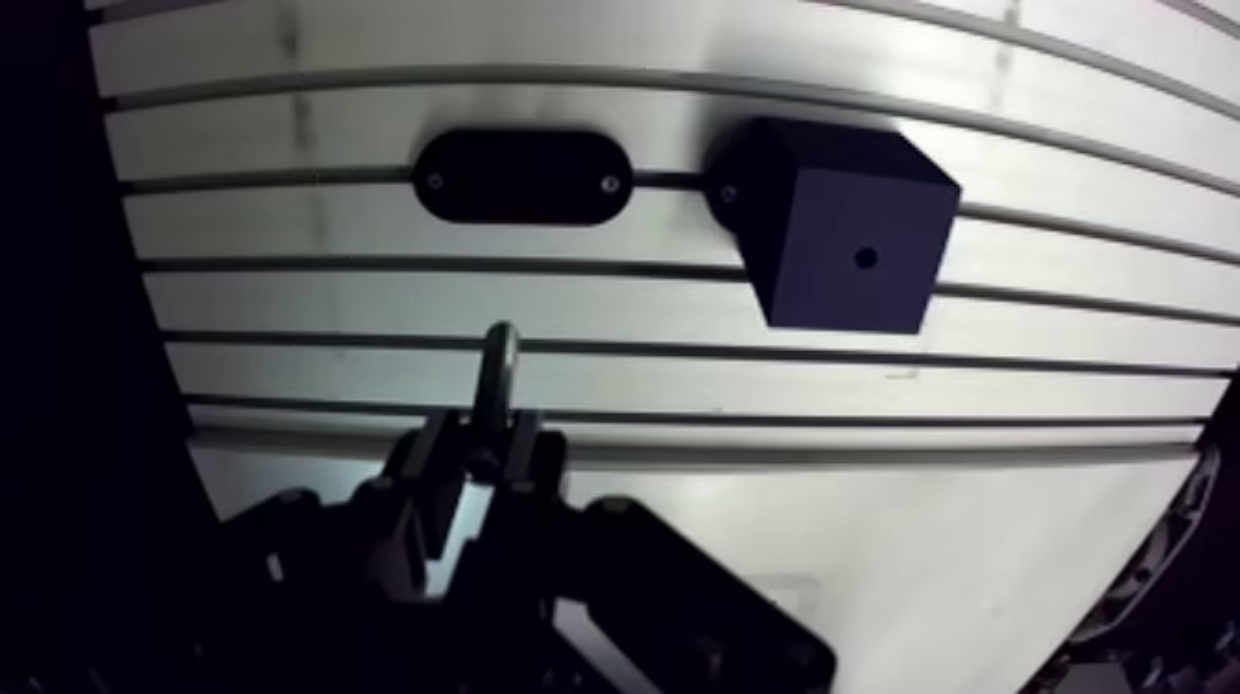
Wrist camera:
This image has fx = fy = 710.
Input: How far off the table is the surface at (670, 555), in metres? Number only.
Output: 0.247
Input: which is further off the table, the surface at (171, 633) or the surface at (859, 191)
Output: surface at (171, 633)
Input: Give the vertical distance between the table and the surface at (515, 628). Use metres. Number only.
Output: 0.269
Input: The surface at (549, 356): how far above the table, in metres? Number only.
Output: 0.000
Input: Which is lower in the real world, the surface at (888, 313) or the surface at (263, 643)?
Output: surface at (888, 313)
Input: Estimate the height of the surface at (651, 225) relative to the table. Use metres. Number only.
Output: 0.000
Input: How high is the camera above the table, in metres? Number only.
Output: 0.324
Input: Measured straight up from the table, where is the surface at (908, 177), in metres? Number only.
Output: 0.066
